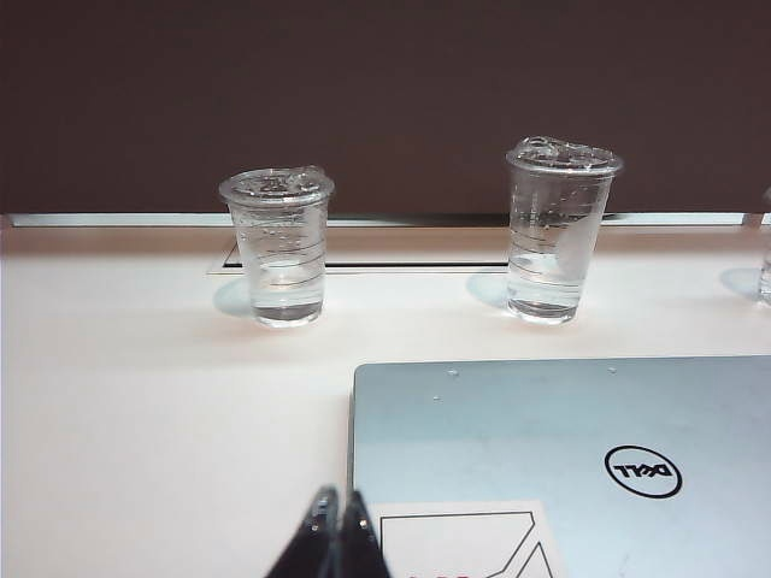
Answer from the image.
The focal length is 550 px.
> Tell me how far into the scene the cup sits, measured from the camera. Roughly is fine. Say it as you would aloud.
Forty-five centimetres
> Is the cup left or right of the gripper, and by how much? Roughly is fine. Say it as you would aloud.
Nine centimetres left
> Tell me whether the laptop is left or right of the end effector.
Right
> Still short of the laptop after the jaws advance 30 centimetres straight ahead? True or false?
False
